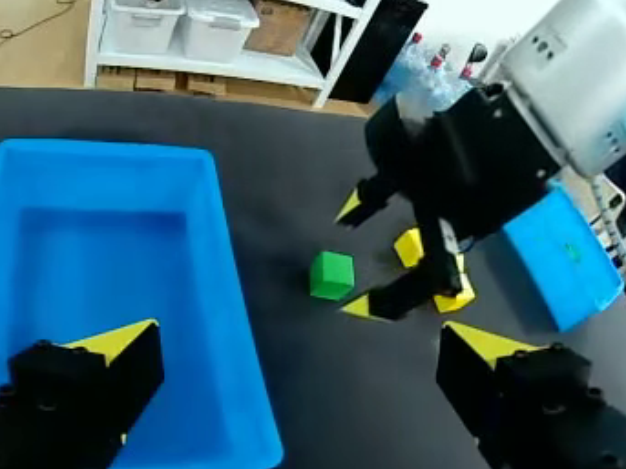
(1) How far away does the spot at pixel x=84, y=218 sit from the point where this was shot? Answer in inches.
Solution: It's roughly 10.9 in from the lens.
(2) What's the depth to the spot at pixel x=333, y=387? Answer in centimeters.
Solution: It's about 29.2 cm away.
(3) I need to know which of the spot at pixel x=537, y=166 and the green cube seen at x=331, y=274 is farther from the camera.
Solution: Farther: the green cube seen at x=331, y=274
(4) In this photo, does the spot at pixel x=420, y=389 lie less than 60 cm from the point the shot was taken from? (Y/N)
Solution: Y.
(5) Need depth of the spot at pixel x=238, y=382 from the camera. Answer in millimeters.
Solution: It's about 222 mm away.
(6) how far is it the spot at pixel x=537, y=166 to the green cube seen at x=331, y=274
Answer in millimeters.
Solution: They're about 186 mm apart.
